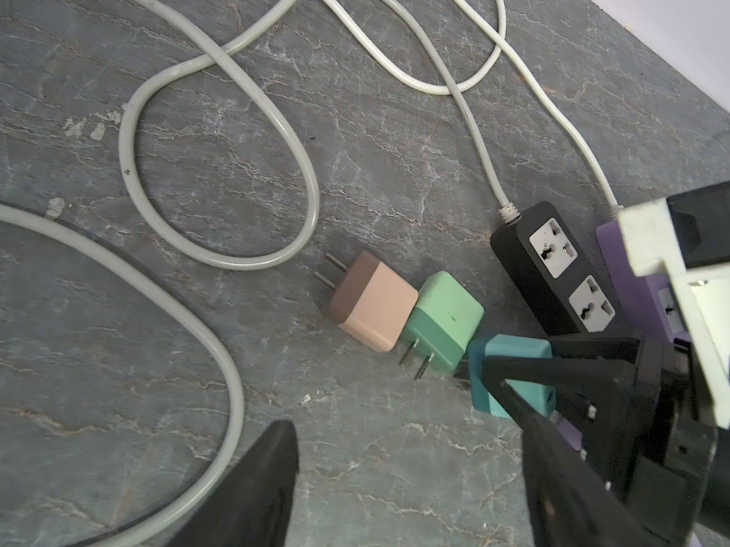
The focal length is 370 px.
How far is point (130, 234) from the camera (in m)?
0.204
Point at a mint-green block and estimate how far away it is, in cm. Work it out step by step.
Location: (449, 312)
Opposite edges: (424, 356), (460, 284)
Span in the image = sqrt((460 - 424)**2 + (356 - 284)**2) = 80 px
Physical span ~ 4.9 cm
Distance = focal length * physical span / span in the image = 370 * 4.9 / 80 = 22.7 cm
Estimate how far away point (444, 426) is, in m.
0.240
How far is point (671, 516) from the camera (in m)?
0.141
